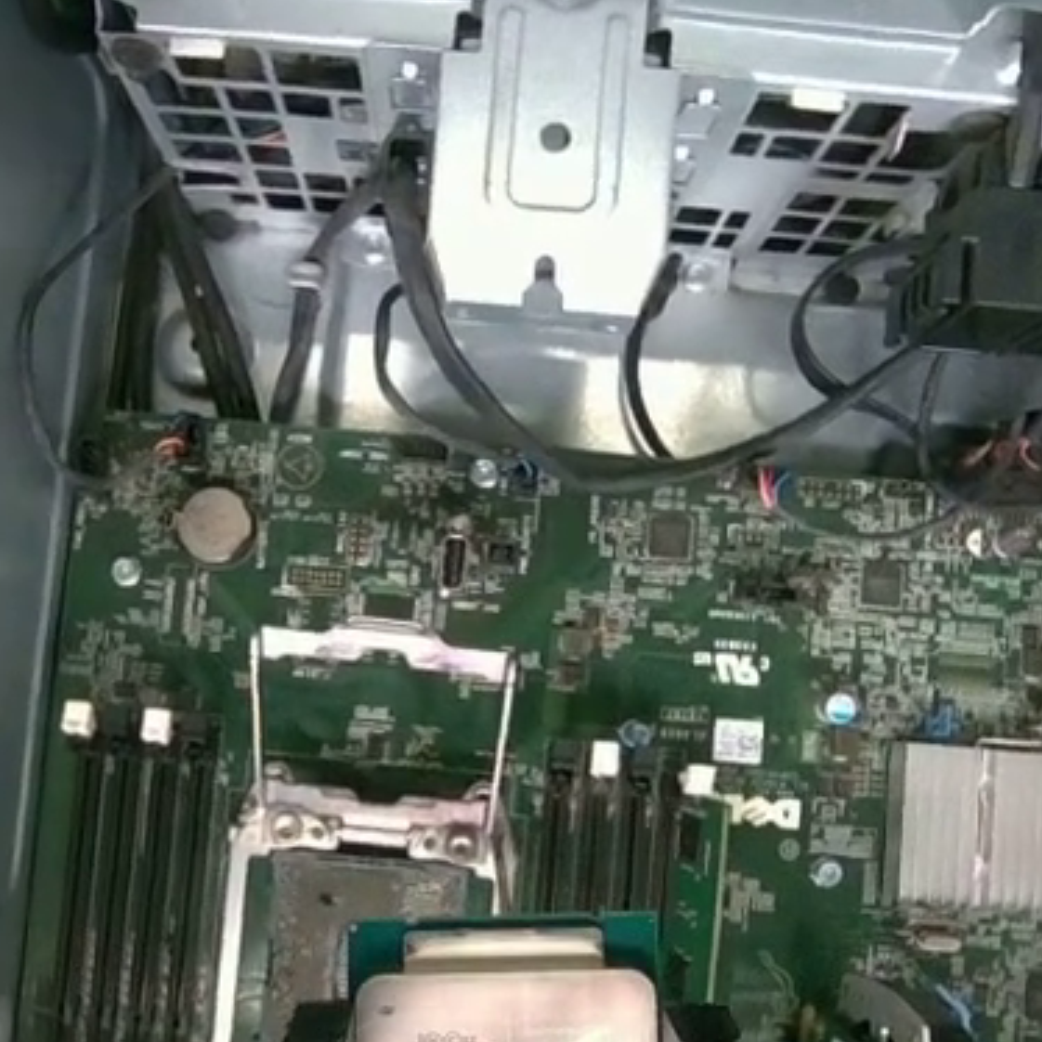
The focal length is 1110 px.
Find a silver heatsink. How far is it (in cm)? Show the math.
Location: (982, 814)
Edges: (975, 906), (984, 747)
Size in pixels = √((984 - 975)² + (906 - 747)²) = 159 px
True size ≈ 4.1 cm
Distance from the camera = focal length · true size / size in pixels = 1110 · 4.1 / 159 = 28.6 cm
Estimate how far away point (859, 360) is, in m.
0.317
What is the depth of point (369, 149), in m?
0.273
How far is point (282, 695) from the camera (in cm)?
29.8
